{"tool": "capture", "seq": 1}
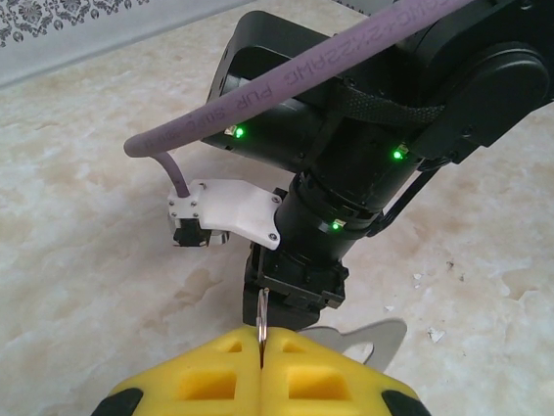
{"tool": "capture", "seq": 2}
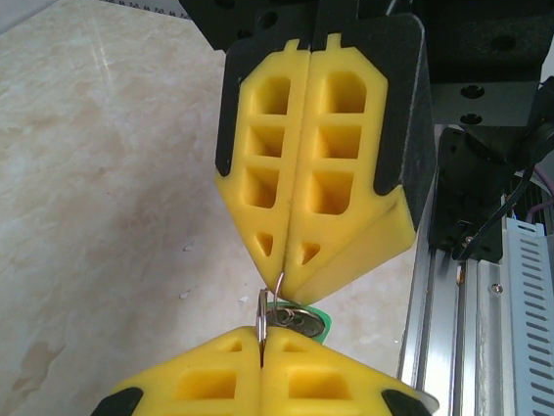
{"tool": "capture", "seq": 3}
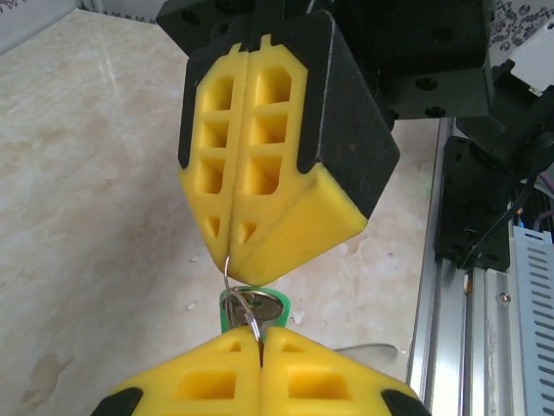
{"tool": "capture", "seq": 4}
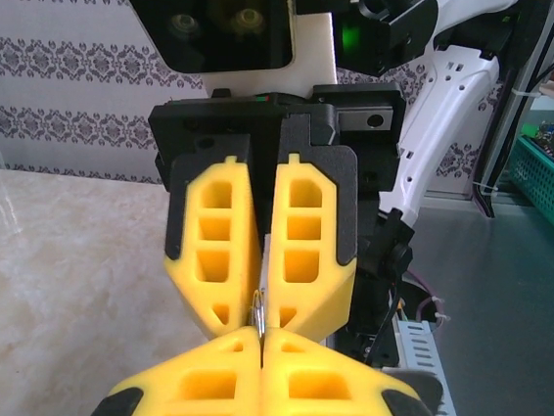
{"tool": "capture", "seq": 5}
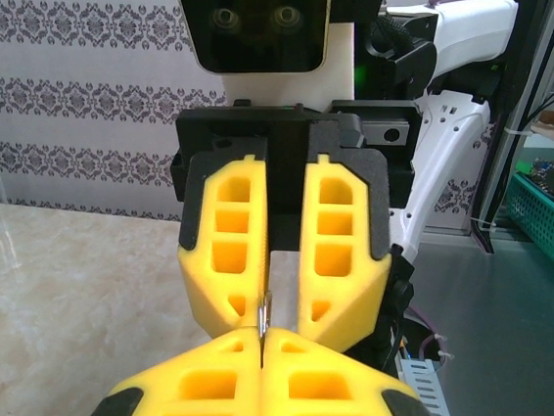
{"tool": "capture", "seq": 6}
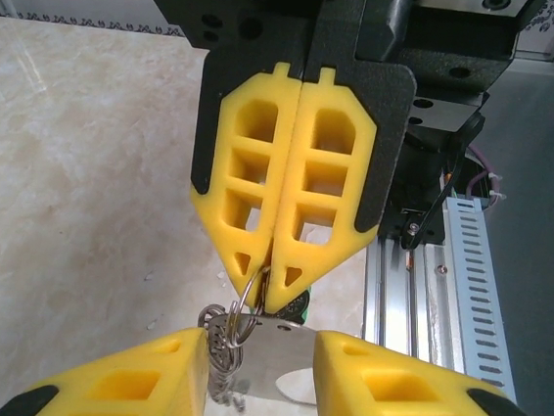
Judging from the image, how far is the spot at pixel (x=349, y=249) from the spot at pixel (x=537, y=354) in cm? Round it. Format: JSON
{"value_cm": 36}
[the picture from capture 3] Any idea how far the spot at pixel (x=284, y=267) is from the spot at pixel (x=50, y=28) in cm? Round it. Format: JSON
{"value_cm": 79}
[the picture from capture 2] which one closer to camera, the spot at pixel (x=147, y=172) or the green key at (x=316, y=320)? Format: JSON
{"value": "green key at (x=316, y=320)"}
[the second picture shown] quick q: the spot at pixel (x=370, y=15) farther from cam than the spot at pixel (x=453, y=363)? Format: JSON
{"value": false}
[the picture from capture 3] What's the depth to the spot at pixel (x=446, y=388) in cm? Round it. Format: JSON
{"value_cm": 32}
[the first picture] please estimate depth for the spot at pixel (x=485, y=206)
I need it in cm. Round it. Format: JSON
{"value_cm": 44}
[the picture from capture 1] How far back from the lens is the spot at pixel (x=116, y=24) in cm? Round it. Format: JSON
{"value_cm": 62}
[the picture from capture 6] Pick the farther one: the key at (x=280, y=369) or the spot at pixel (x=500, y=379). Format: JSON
{"value": "spot at pixel (x=500, y=379)"}
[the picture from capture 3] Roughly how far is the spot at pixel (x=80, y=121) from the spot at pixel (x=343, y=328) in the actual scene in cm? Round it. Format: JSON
{"value_cm": 43}
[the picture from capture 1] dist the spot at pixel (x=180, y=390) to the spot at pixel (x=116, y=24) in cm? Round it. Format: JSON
{"value_cm": 69}
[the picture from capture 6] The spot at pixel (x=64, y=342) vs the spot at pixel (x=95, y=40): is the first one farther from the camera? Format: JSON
{"value": false}
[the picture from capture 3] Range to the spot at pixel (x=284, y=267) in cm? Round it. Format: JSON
{"value_cm": 11}
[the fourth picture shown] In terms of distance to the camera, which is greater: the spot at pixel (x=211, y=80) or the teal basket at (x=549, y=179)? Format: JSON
{"value": "teal basket at (x=549, y=179)"}
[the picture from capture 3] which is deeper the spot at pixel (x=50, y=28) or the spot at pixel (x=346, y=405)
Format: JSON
{"value": "spot at pixel (x=50, y=28)"}
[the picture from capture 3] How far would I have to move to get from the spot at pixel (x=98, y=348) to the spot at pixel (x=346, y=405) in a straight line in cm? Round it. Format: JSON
{"value_cm": 32}
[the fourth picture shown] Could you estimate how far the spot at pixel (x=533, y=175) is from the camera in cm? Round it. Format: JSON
{"value_cm": 72}
